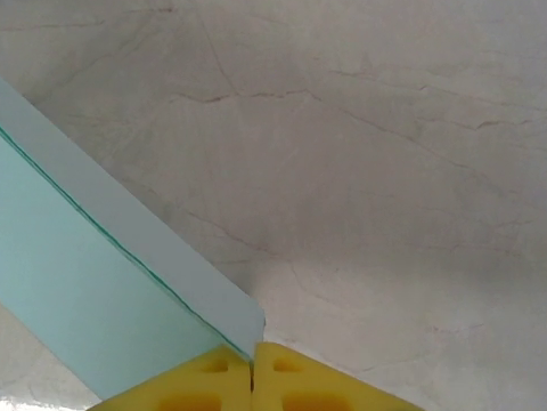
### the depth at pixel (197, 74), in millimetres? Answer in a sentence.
In camera coordinates, pixel (197, 74) has a depth of 227 millimetres.

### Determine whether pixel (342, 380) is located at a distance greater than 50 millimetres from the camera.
Yes.

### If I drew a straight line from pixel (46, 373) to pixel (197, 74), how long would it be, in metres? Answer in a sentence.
Pixel (46, 373) and pixel (197, 74) sit about 0.165 metres from each other.

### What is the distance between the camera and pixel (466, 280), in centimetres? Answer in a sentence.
Seen from the camera, pixel (466, 280) lies at a depth of 22.8 centimetres.

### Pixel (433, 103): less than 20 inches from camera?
Yes.

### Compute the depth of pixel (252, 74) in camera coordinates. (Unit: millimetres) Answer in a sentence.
From the lens, pixel (252, 74) is about 229 millimetres away.

